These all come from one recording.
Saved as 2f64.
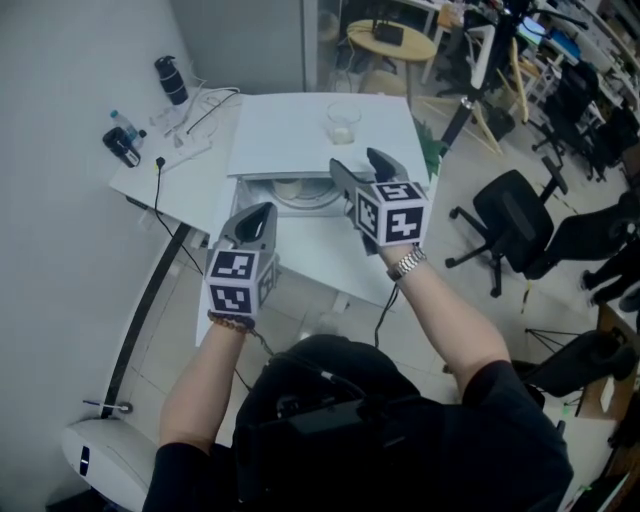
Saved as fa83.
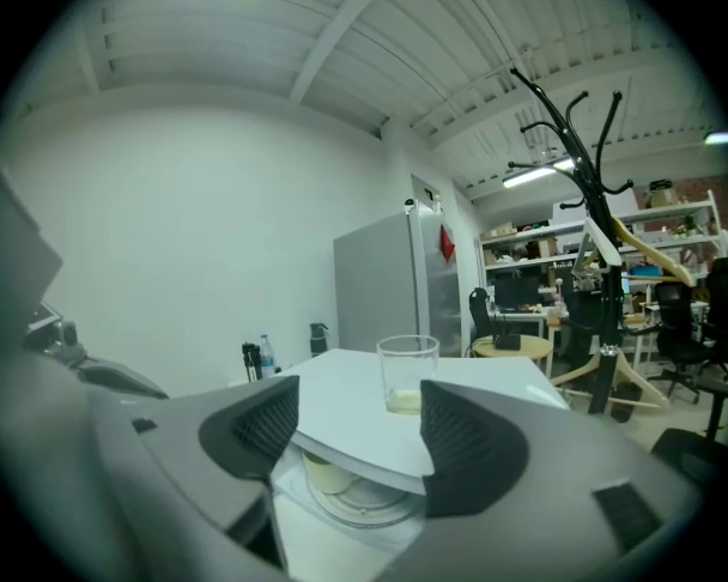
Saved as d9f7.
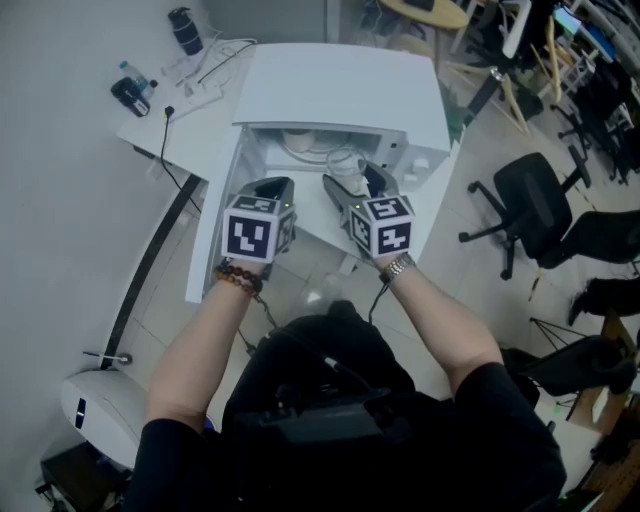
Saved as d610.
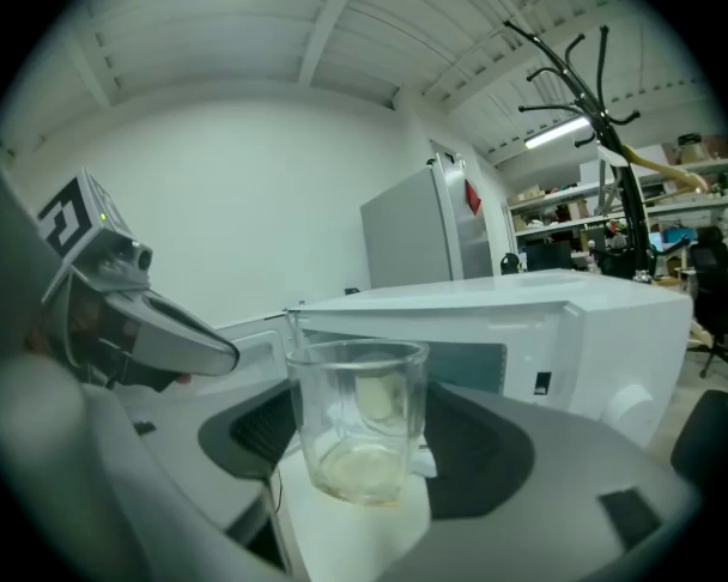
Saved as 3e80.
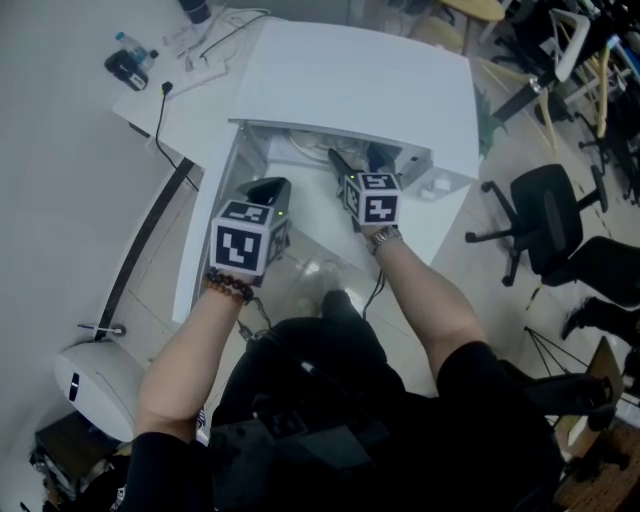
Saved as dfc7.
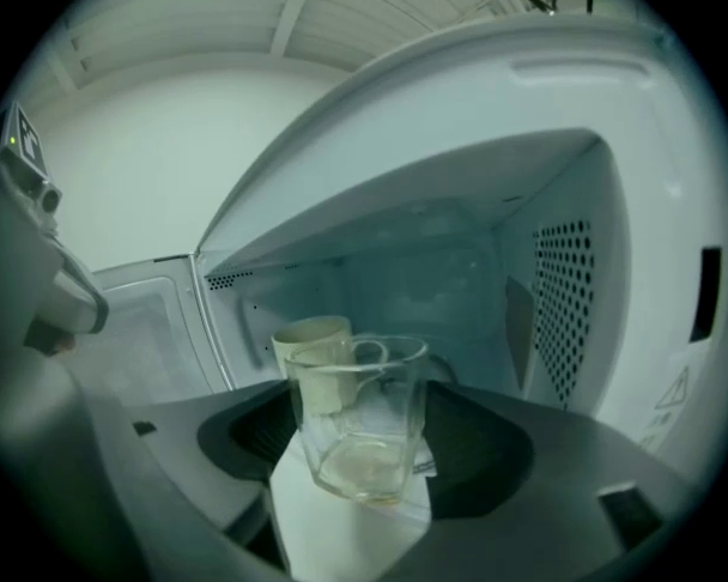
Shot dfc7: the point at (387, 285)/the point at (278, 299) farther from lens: the point at (387, 285)
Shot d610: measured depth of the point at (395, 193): 81.0 centimetres
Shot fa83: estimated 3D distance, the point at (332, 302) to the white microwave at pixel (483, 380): 95.1 centimetres
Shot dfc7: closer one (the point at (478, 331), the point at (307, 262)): the point at (478, 331)
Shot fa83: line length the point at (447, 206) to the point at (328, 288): 157.0 centimetres
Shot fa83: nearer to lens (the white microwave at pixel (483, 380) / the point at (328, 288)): the white microwave at pixel (483, 380)
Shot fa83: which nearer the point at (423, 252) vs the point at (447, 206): the point at (423, 252)
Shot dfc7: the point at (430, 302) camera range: 29.9 centimetres
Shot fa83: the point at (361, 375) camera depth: 30.2 centimetres
